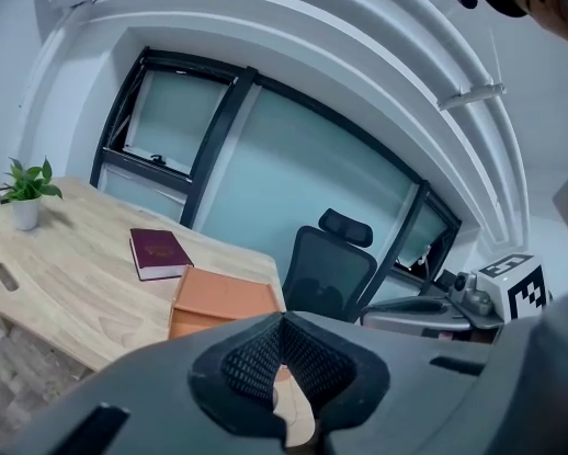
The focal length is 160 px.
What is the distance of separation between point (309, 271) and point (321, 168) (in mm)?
745

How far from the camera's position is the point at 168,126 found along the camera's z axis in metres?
1.02

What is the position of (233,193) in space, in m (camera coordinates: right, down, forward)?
(-0.359, -0.242, 1.130)

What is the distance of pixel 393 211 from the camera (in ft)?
4.44

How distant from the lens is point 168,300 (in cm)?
33.1

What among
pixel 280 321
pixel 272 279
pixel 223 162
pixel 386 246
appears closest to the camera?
pixel 280 321

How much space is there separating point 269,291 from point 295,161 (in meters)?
0.96

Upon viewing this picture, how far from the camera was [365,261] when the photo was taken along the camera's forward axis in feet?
3.12

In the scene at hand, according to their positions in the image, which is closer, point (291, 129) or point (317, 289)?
point (317, 289)

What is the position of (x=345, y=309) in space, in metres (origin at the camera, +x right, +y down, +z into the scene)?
(0.380, 0.499, 0.915)

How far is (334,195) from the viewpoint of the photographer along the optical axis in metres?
1.24

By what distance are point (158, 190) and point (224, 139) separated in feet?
1.98

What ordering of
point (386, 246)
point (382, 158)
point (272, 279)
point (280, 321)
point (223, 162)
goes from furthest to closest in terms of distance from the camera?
point (386, 246) → point (382, 158) → point (223, 162) → point (272, 279) → point (280, 321)

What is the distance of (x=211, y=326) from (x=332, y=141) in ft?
4.26

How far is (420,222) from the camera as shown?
1.58m

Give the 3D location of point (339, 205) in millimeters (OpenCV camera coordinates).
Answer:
(434, -173, 1264)

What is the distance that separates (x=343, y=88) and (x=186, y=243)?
115.4 centimetres

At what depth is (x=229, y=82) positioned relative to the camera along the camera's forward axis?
882 millimetres

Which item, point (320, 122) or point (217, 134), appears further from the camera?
point (320, 122)

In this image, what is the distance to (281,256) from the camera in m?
1.29

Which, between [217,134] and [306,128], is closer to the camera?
[217,134]

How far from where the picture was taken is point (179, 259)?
43.9 cm

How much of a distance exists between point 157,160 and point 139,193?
11.69 inches
